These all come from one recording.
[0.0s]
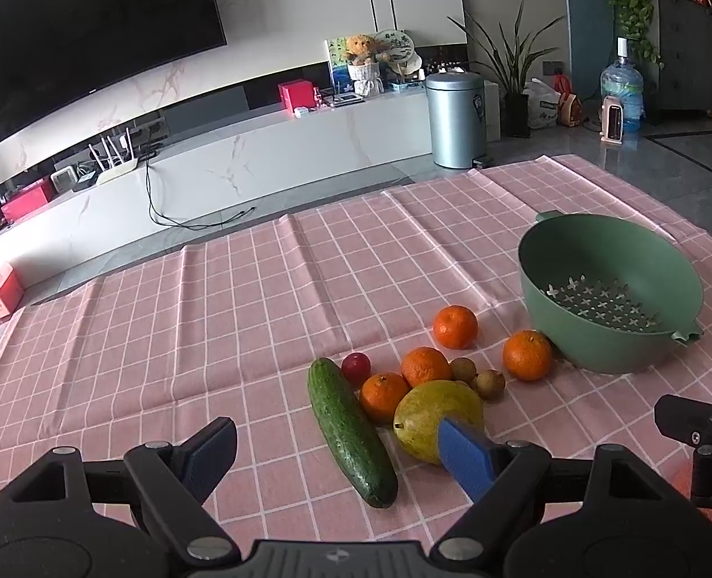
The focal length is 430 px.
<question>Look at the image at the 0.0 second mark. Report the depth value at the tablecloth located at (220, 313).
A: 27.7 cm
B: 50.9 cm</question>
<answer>B</answer>
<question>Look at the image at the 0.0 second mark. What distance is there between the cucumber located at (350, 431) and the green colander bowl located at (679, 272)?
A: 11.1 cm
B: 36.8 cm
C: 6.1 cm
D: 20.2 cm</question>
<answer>B</answer>
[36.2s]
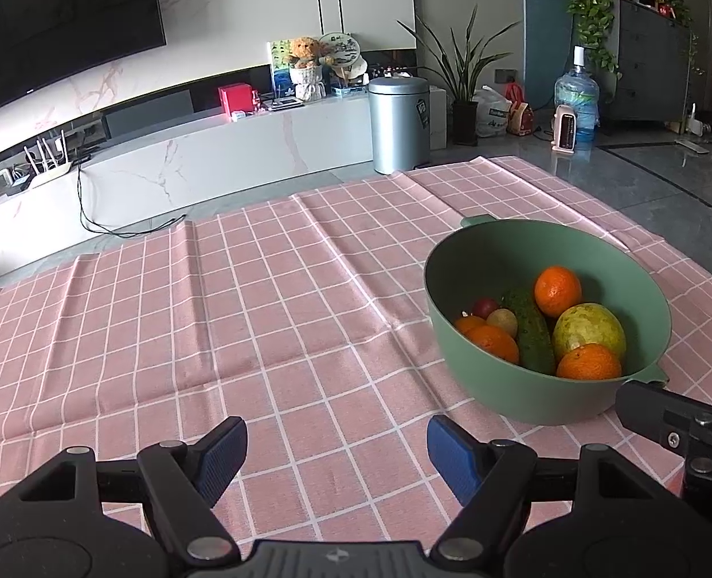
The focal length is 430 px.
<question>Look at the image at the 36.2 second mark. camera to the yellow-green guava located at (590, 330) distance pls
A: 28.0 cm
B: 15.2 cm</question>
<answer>A</answer>
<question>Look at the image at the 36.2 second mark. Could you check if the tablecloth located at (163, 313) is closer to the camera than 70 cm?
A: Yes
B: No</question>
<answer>A</answer>
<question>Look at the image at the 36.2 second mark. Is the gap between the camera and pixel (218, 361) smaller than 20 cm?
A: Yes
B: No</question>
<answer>B</answer>
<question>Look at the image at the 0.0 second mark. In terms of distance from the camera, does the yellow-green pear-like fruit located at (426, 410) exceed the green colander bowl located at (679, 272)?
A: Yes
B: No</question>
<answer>B</answer>
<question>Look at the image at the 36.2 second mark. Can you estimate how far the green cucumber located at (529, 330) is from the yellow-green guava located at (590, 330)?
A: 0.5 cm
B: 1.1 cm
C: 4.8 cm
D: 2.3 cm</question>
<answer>C</answer>
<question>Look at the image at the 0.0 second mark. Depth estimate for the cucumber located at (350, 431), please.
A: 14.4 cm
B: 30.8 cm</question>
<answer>B</answer>
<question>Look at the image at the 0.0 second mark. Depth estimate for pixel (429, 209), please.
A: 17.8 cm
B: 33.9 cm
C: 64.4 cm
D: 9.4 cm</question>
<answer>C</answer>
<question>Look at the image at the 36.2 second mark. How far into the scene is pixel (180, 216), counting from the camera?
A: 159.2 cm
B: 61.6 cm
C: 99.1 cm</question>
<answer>A</answer>
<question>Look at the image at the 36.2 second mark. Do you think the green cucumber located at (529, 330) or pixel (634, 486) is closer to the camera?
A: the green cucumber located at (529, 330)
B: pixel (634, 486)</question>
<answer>B</answer>
